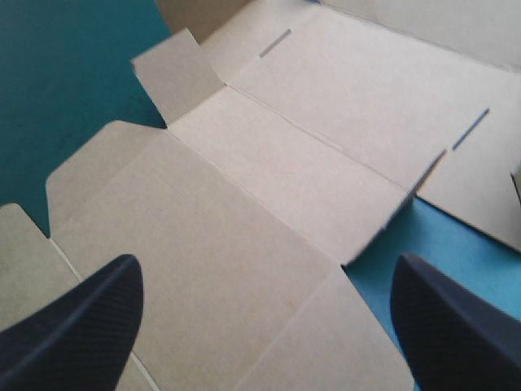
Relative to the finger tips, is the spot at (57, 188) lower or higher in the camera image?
higher
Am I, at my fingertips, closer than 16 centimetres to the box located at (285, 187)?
no
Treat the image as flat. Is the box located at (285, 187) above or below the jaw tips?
above
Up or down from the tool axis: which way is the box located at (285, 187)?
down
